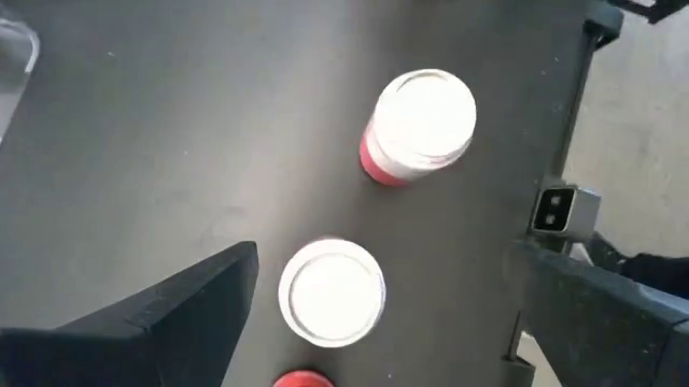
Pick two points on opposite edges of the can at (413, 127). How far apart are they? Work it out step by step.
Actual size ≈ 6.5 cm
Endpoints: (374, 111), (466, 149)
Apparent size = √((466 - 374)² + (149 - 111)²) = 100 px
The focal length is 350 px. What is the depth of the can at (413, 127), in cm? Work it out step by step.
Depth = focal length × actual size / apparent size = 350 × 6.5 / 100 = 22.8 cm
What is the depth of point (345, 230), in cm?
32.7
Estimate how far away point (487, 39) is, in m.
0.35
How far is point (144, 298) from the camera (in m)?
0.07
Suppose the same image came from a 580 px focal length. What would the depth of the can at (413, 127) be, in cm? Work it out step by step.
Depth = focal length × actual size / apparent size = 580 × 6.5 / 100 = 37.7 cm
